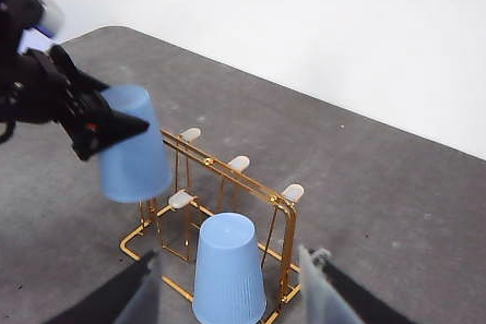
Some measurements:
Is the gold cup rack at (283, 202) currently to the right of your hand? Write 1 for yes and 0 for no.

1

Based on this camera view, which vertical direction (down or up) decreases the gripper's distance from the ribbed blue cup at (229, 297)?

down

Along the camera's axes, how far is it from the ribbed blue cup at (229, 297) to the gold cup rack at (283, 202) in each of left/right, up/down and forward/back?

right: 5.4 centimeters / up: 9.5 centimeters / forward: 0.3 centimeters

